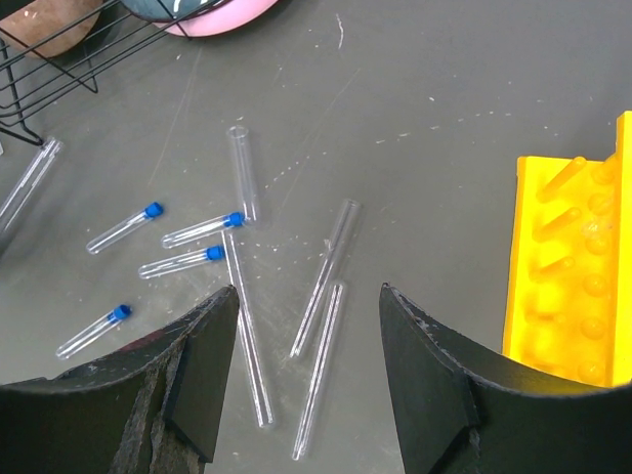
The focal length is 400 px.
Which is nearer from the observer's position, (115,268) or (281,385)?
(281,385)

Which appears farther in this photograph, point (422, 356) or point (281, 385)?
point (281, 385)

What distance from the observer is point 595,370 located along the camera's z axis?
0.922ft

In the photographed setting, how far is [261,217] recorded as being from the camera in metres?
0.380

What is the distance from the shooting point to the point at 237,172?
1.296 ft

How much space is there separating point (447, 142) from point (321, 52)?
158 millimetres

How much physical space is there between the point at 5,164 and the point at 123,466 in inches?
20.94

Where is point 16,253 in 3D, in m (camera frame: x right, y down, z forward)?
(-0.326, 0.018, 0.434)

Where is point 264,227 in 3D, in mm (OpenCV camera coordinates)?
(-48, -9, 377)

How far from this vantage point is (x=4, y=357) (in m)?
0.409

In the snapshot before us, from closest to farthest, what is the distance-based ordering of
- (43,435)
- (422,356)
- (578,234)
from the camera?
1. (43,435)
2. (422,356)
3. (578,234)

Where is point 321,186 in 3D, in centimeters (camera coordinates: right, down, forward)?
(0.5, -4.6, 37.4)

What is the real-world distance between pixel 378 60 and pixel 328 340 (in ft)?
0.879

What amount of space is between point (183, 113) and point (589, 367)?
1.407 ft

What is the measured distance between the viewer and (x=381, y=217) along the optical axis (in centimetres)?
35.5

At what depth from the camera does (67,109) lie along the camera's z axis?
0.461 m

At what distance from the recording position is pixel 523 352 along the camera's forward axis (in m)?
0.296

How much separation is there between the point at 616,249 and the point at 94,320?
0.435 meters

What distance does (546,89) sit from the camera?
348mm

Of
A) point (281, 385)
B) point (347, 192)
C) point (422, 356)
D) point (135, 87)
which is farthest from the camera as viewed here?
point (135, 87)

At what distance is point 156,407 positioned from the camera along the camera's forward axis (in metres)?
0.074

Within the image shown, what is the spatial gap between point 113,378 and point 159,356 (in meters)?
0.014

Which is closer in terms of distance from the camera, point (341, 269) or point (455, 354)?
point (455, 354)
